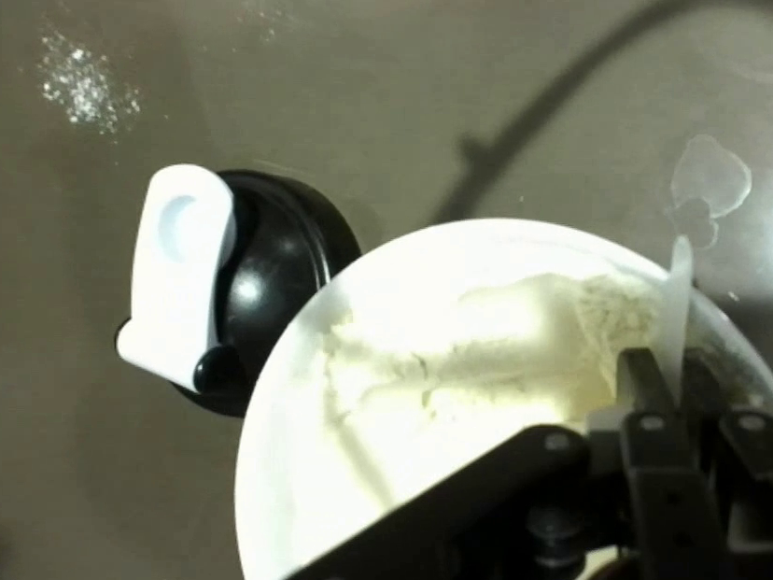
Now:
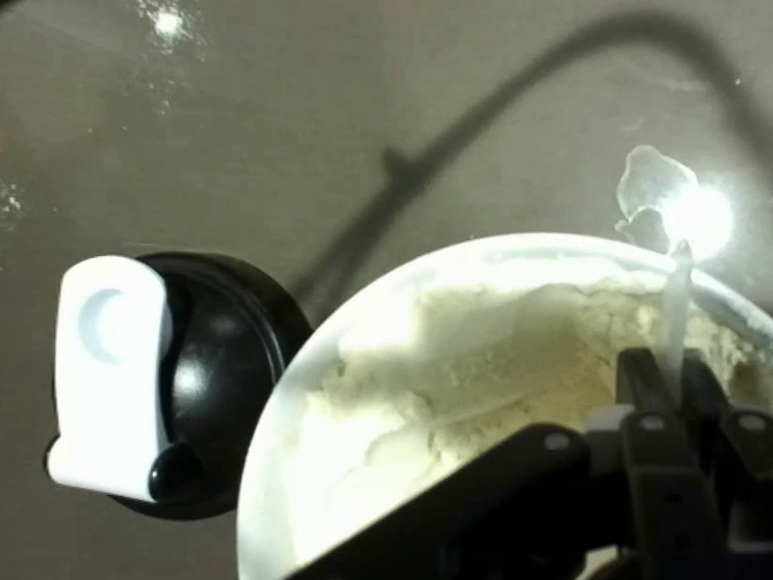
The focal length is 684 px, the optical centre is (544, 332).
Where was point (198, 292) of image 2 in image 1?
[266, 212]
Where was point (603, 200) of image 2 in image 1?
[657, 183]
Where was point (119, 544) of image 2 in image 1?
[176, 425]
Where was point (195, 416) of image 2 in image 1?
[244, 323]
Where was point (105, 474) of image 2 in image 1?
[160, 360]
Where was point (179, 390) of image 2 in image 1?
[234, 297]
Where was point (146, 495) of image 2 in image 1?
[191, 385]
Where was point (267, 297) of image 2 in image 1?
[326, 226]
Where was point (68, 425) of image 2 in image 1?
[138, 310]
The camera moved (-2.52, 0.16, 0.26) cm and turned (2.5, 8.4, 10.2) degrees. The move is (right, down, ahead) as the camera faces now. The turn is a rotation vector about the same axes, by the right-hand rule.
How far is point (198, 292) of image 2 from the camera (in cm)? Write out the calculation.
Same point in image 1: (266, 212)
Lens distortion: small
Corrected for the turn = (266, 212) rotated by (-2.5, -8.4, -10.2) degrees = (127, 298)
Disparity in x = 127 - 198 = -71 px
Pixels from centre = 127 - 544 = -417 px
Depth = (focal length × move right - pixels from centre × move ahead) / disparity = (684 × (-2.52) - (-417) × 0.26) / (-71) = (-1723.68 - (-108.42)) / (-71) = -1615.26 / (-71) = 22.8 cm
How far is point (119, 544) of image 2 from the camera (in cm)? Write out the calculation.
Same point in image 1: (176, 425)
Lens distortion: small
Corrected for the turn = (176, 425) rotated by (-2.5, -8.4, -10.2) degrees = (59, 546)
Disparity in x = 59 - 119 = -60 px
Pixels from centre = 59 - 544 = -485 px
Depth = (focal length × move right - pixels from centre × move ahead) / disparity = (684 × (-2.52) - (-485) × 0.26) / (-60) = (-1723.68 - (-126.1)) / (-60) = -1597.58 / (-60) = 26.6 cm
